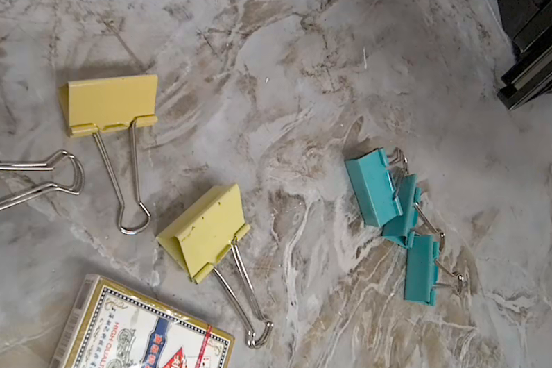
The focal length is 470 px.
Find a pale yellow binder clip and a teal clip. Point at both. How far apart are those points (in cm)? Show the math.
Pale yellow binder clip: at (210, 225), depth ≈ 26.3 cm
Teal clip: at (367, 170), depth ≈ 33.8 cm
Difference across the image ≈ 11.9 cm
Depth difference = 33.8 - 26.3 = 7.5 cm
Total distance = √(difference across the image² + depth difference²) = √(11.9² + 7.5²) = 14.1 cm
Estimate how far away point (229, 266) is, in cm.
29.0
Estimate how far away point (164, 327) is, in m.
0.24
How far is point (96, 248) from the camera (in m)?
0.25
